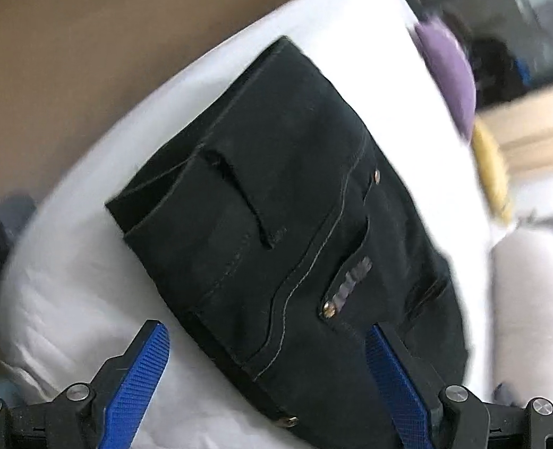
How far into the scene is the point at column 41, row 427, counting from the camera? No need to be exact. Don't use digits.
Answer:
Fifty-three millimetres
Please compute the straight-line distance between the point at column 124, row 440 and the point at column 262, row 92. No need to be exact. Don't use digits.
Answer:
One hundred seventy-one millimetres
which is nearer, the point at column 292, row 359 or the point at column 362, row 207
Answer:
The point at column 292, row 359
Could you estimate how far the point at column 461, row 106 is from the camera? No need to be exact. Don't use digits.
Answer:
Nine hundred fifty millimetres
The point at column 124, row 440: less than 140 millimetres from camera? (yes/no)
Answer:
Yes
How far does the point at column 262, row 92 lie from the point of view of this shot? No need to be exact. Don't use digits.
Answer:
One hundred seventy-three millimetres
I'd like the distance from the camera to the point at column 316, row 401. No need to be exact. Don't use digits.
Answer:
One hundred sixty-eight millimetres
Estimate the real-world distance between the point at column 316, row 401 and the point at column 461, row 106. No need to be exact. Don't use digits.
Answer:
One thousand one hundred twelve millimetres
